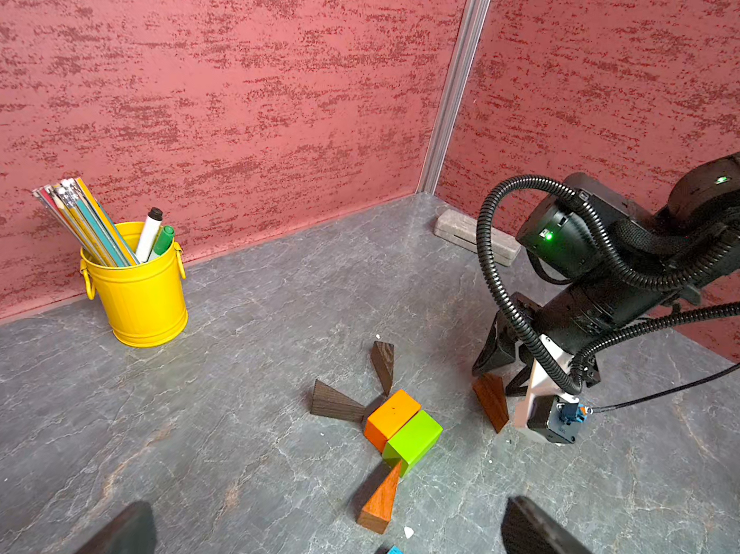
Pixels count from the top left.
fingertip-nearest of the orange block at (394, 413), the green marker at (165, 239) = orange block
tool tip to the green block at (412, 441) (centimeters) = 29
the bucket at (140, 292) along-axis distance ahead of gripper (centimeters) = 31
